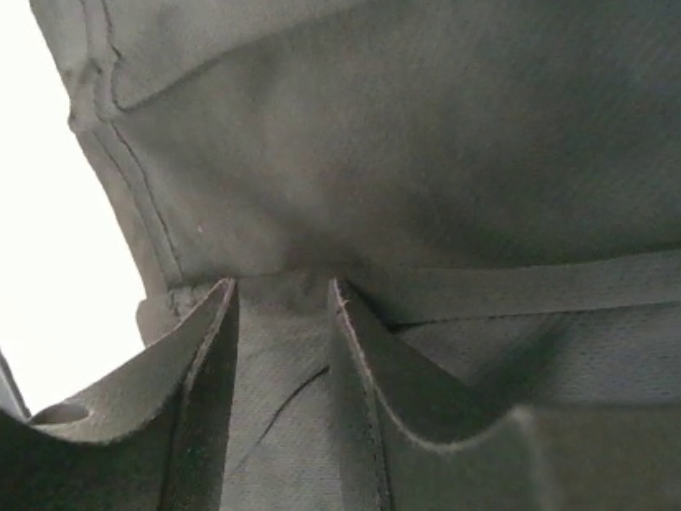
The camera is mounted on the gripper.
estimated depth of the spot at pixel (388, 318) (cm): 15.1
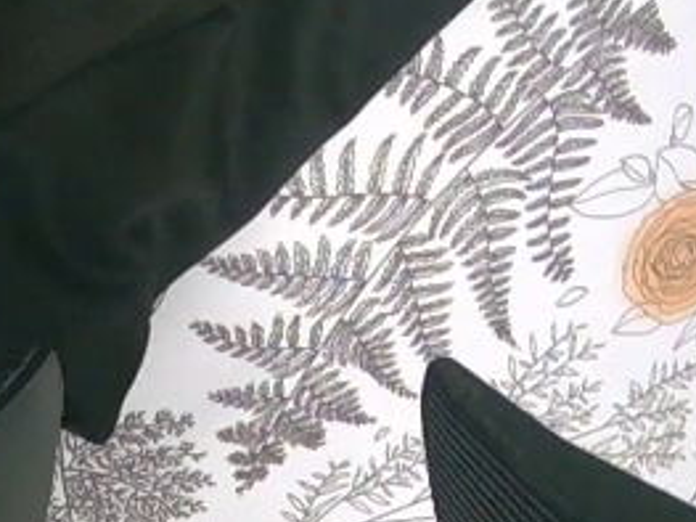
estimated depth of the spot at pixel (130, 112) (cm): 19.6
